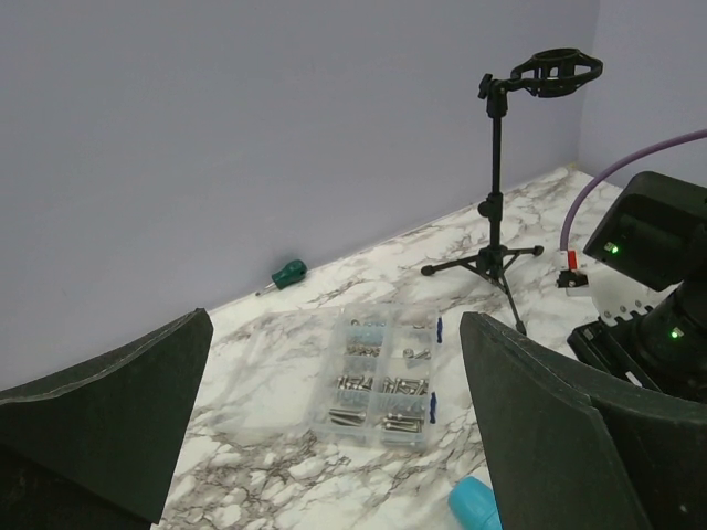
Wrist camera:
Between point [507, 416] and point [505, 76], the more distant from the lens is point [505, 76].
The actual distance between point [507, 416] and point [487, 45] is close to 74.0 cm.
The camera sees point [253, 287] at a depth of 74.6 cm.
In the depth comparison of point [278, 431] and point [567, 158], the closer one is point [278, 431].
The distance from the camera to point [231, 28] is 53.9 cm.
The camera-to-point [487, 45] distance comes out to 70.0 cm.
